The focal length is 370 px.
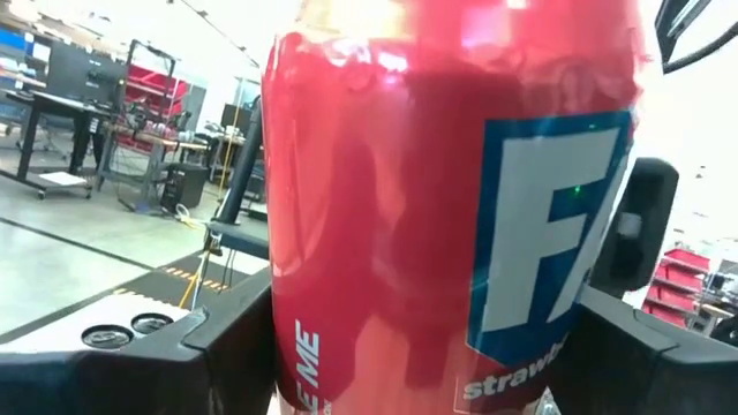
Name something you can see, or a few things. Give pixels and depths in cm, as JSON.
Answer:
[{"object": "can", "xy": [438, 208], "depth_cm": 6.0}]

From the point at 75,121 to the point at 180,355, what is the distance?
569.8 centimetres

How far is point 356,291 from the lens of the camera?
69mm

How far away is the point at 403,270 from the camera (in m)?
0.065

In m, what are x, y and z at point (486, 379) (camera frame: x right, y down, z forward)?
(0.023, 0.034, 0.074)

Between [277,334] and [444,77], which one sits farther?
[277,334]

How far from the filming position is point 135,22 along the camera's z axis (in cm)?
442.9

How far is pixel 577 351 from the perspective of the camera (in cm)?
8.7

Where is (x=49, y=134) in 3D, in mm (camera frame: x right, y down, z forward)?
(-4117, -977, 4704)

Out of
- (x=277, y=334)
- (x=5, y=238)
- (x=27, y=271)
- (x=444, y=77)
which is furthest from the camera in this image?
(x=5, y=238)

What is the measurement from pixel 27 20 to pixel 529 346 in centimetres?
583.9

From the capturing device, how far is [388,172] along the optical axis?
2.35 inches

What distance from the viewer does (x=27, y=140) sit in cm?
414.4

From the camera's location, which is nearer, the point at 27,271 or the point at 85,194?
the point at 27,271

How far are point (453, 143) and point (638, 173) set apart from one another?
0.490 feet

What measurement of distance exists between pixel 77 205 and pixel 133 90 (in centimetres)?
157.6

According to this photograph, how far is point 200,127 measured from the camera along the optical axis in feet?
16.406

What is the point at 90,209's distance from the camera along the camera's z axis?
13.047 feet
